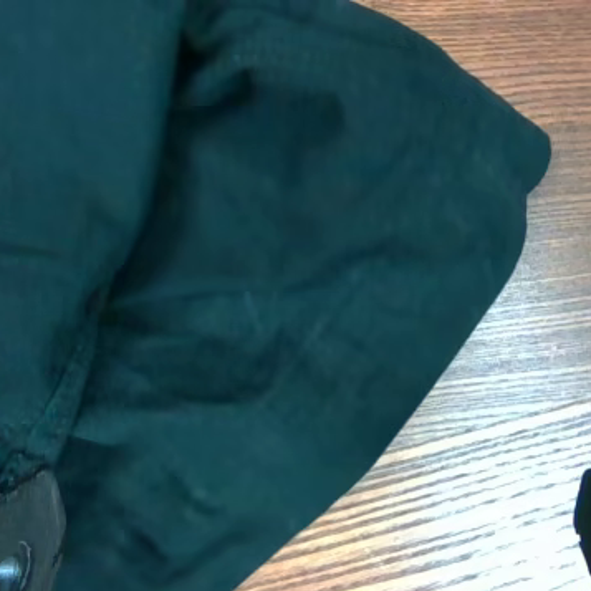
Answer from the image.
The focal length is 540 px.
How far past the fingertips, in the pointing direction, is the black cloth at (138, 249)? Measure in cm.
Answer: About 11.1 cm along the axis.
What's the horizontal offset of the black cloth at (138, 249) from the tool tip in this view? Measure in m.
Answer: 0.070 m to the left to line up with the black cloth at (138, 249).
